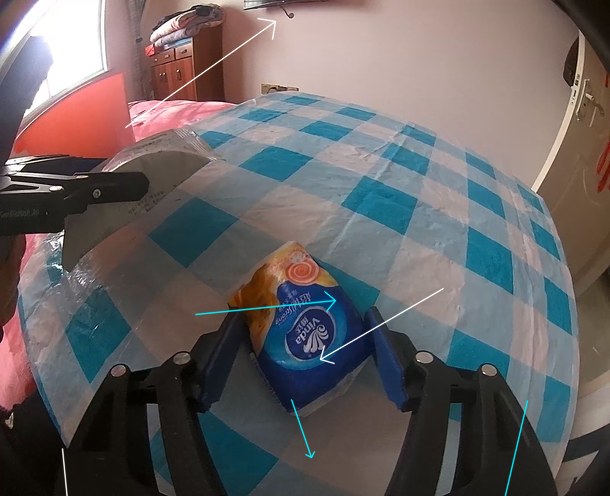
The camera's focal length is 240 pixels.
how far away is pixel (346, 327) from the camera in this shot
10 cm.

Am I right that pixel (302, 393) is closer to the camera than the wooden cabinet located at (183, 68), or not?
Yes.

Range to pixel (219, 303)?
13 cm.

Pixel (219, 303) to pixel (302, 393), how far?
7 cm.

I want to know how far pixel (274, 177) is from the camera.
21 cm.

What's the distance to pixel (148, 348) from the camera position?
11 cm.

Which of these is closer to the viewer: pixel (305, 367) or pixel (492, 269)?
Pixel (305, 367).

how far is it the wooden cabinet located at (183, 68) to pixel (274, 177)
210 cm.

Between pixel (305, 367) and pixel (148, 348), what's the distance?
9 cm.

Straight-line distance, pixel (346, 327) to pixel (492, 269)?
15 cm.

